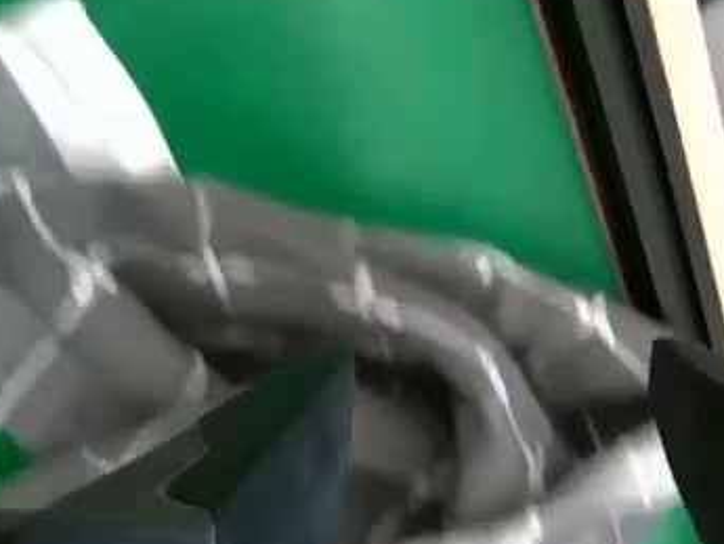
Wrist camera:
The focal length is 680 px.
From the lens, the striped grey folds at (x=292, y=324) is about 14.8 cm away.
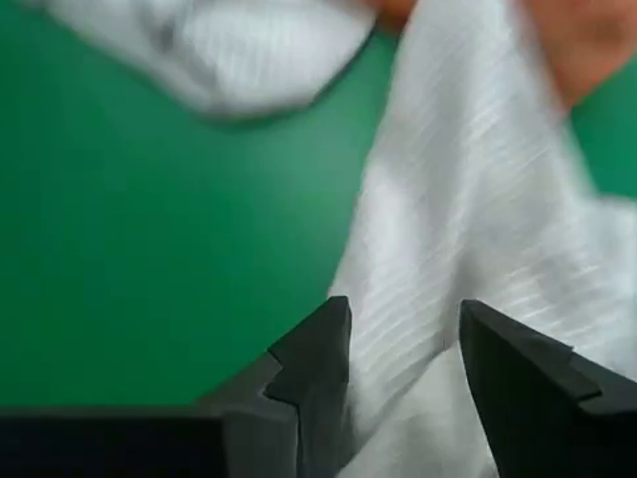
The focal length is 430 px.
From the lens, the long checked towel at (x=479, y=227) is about 21.8 cm away.
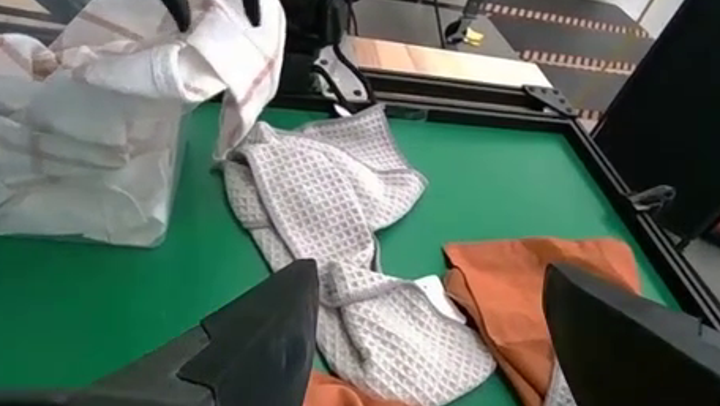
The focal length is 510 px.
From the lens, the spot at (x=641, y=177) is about 183.5 cm away.
